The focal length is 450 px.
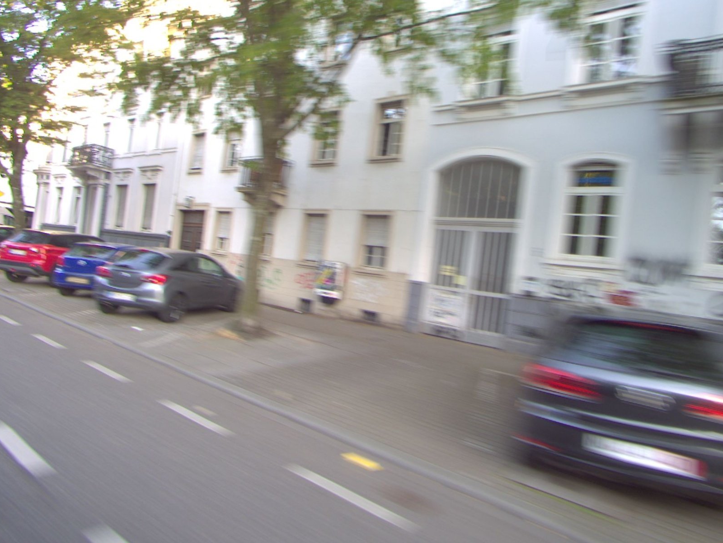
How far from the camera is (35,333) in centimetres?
736

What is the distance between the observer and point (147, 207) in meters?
21.8

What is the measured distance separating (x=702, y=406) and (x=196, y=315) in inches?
397

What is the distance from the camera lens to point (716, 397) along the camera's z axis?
2.94m

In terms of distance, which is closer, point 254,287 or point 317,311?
point 254,287

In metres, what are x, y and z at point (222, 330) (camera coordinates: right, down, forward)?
(-2.74, 1.12, 8.94)

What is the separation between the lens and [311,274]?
1419 centimetres

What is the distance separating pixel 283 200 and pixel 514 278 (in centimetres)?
838

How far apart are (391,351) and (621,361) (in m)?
5.78

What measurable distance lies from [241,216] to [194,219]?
3.73m

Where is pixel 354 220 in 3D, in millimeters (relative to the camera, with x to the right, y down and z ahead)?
(-215, -1444, 13271)

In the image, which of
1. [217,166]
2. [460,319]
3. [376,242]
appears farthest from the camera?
[217,166]

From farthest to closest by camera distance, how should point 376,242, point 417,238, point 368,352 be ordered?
point 376,242 > point 417,238 > point 368,352

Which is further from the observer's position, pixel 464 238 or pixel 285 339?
pixel 464 238

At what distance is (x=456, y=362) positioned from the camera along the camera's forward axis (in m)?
8.23

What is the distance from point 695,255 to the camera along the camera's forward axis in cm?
791

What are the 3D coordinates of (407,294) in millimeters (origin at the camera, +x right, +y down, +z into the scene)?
(1236, 598, 11797)

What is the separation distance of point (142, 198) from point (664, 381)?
23014mm

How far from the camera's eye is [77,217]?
25.2 m

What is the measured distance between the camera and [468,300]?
432 inches

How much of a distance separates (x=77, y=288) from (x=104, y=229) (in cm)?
1406

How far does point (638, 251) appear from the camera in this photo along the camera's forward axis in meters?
8.49

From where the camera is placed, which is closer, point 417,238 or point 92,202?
point 417,238
